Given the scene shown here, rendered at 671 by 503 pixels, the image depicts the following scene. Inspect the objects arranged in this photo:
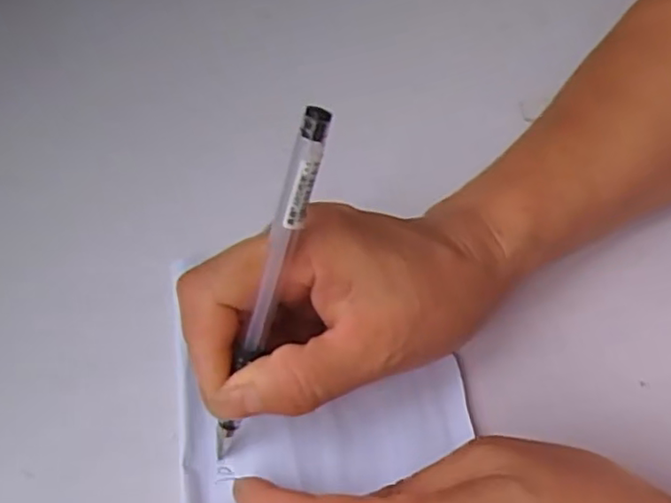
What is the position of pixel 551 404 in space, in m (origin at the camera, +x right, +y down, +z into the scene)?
(0.091, 0.064, 0.261)

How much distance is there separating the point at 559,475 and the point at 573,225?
0.397 ft

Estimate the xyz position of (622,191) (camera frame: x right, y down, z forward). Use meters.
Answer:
(0.130, -0.027, 0.282)

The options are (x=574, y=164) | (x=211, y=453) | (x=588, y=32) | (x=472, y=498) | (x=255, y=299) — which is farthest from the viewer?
(x=588, y=32)

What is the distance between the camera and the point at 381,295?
0.215 m

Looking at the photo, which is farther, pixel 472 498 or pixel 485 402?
pixel 485 402

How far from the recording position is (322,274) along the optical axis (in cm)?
21.3

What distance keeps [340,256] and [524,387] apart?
4.31 inches

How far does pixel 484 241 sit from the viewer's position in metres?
0.246

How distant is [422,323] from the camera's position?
0.717 ft

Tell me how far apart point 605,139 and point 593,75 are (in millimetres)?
52

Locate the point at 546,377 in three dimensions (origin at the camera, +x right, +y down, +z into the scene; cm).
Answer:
(9.1, 5.4, 26.8)

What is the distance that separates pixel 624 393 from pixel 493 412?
0.192 ft

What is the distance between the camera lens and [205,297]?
206 millimetres

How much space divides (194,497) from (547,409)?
146 millimetres

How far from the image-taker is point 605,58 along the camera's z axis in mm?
319

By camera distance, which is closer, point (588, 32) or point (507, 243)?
point (507, 243)

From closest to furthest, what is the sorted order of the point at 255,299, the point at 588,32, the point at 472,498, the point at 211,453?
the point at 472,498, the point at 255,299, the point at 211,453, the point at 588,32

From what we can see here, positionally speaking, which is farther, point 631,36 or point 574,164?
point 631,36

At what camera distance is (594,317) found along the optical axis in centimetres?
28.5

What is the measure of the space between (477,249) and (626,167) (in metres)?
0.094

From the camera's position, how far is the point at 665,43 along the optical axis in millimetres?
300

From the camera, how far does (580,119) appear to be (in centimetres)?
28.6
